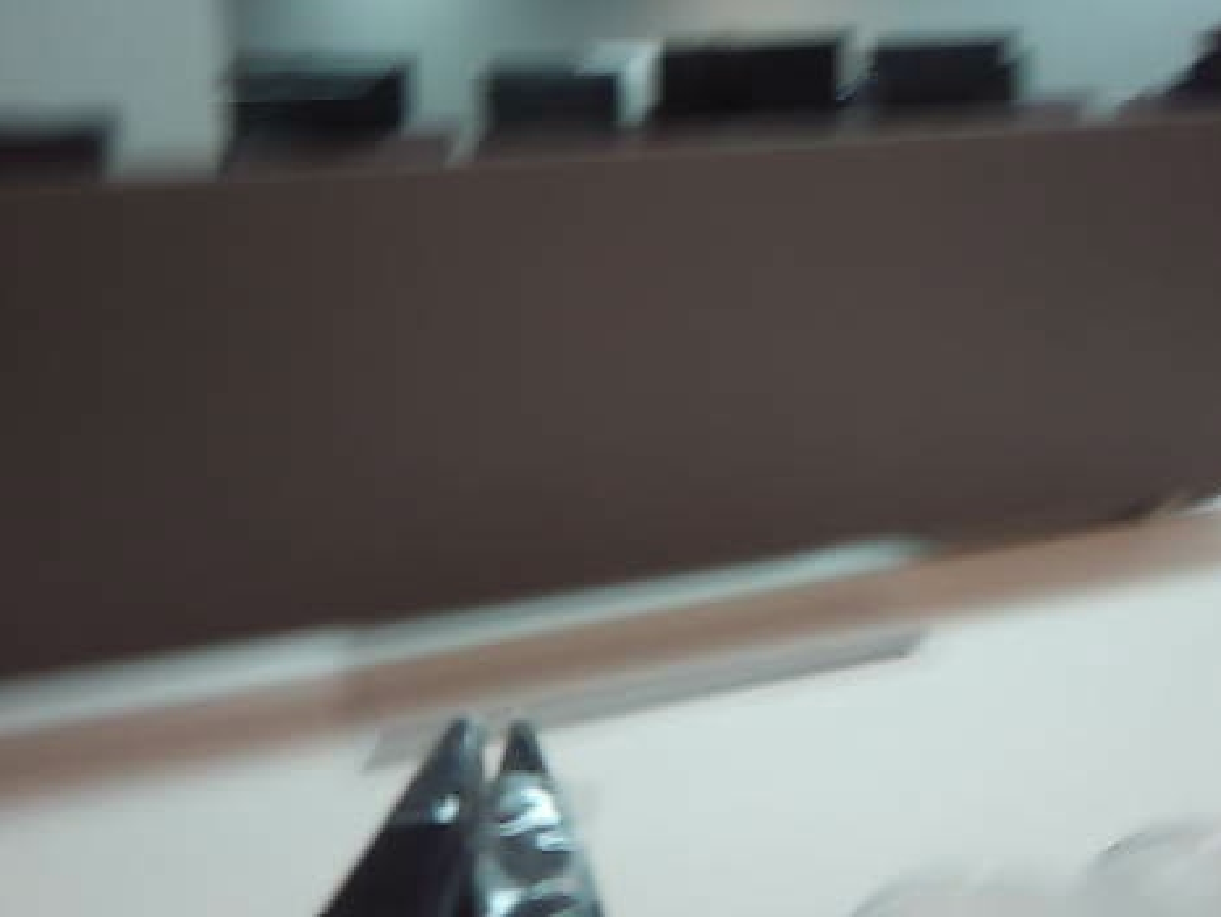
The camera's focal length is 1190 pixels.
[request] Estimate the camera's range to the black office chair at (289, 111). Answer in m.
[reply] 3.117
